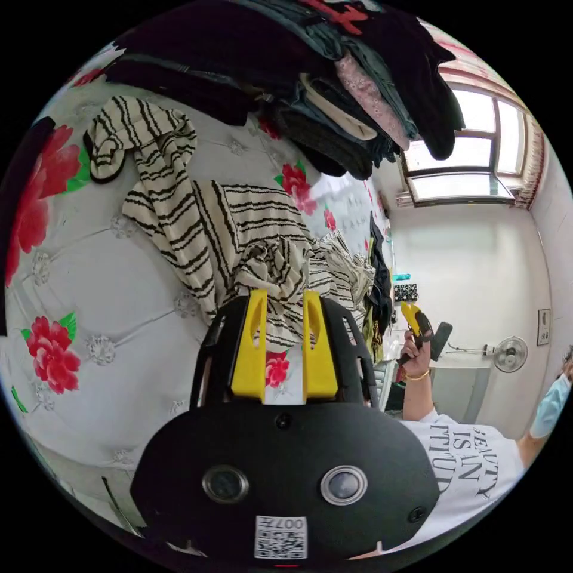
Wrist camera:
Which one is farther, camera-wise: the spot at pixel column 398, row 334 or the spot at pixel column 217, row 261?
spot at pixel column 398, row 334
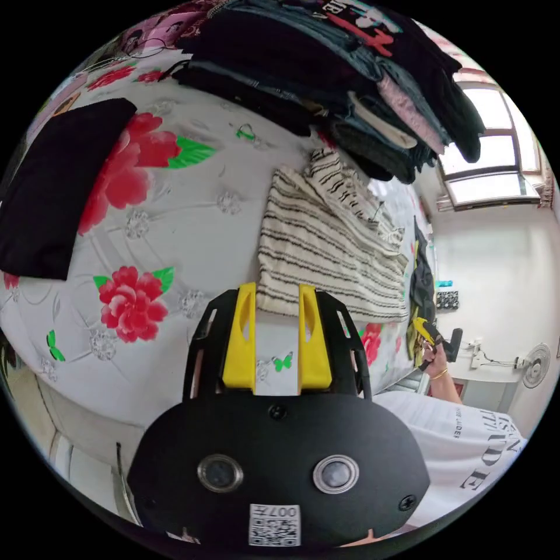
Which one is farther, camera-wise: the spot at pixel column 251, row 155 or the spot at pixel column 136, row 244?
spot at pixel column 251, row 155
